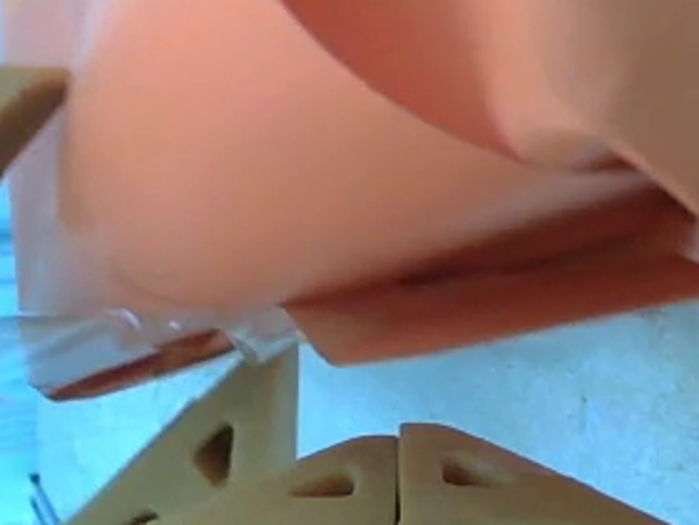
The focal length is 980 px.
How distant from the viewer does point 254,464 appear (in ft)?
0.380

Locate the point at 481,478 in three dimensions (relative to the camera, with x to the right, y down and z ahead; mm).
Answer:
(11, 18, 85)

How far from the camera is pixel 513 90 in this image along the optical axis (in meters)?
0.060

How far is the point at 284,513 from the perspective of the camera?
78 mm

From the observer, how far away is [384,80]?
0.063m

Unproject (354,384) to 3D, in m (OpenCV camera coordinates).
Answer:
(0.001, 0.027, 0.226)

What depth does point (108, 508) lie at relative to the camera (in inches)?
4.50

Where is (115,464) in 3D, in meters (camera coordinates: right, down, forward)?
(-0.107, 0.091, 0.474)

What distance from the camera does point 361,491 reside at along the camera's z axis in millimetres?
82

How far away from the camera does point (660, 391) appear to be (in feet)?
0.445

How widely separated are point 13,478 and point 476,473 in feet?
2.368

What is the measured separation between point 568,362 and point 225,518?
0.087m

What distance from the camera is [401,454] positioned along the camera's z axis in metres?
0.088

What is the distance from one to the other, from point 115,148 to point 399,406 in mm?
116

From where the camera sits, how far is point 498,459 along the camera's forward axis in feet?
0.282

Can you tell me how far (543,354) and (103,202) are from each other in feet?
0.254
